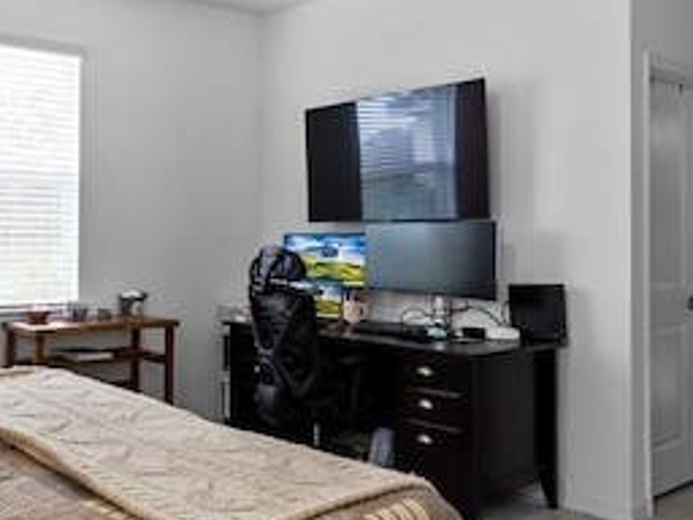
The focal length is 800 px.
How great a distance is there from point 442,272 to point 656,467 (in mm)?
1394

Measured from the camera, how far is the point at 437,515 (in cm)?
187

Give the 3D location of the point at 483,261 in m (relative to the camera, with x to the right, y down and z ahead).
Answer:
(0.62, 0.00, 4.12)

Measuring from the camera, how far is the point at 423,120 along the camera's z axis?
4381 mm

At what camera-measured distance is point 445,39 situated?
4.48 m

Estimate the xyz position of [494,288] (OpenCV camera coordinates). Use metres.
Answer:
(0.67, 0.13, 4.09)

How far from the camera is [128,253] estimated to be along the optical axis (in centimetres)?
461

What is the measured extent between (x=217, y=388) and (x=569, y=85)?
2.71 meters

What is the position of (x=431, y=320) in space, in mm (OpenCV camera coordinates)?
(406, 314, 4386)

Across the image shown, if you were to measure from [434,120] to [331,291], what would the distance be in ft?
3.85

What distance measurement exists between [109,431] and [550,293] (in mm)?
2512

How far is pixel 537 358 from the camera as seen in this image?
404 cm

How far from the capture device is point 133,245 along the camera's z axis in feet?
15.2

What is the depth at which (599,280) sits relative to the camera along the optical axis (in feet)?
13.0

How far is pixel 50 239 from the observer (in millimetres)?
4243

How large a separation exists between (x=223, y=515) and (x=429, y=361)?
218cm

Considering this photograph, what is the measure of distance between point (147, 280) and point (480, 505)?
2238 mm

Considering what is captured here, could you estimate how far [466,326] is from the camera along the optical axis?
4.18 m
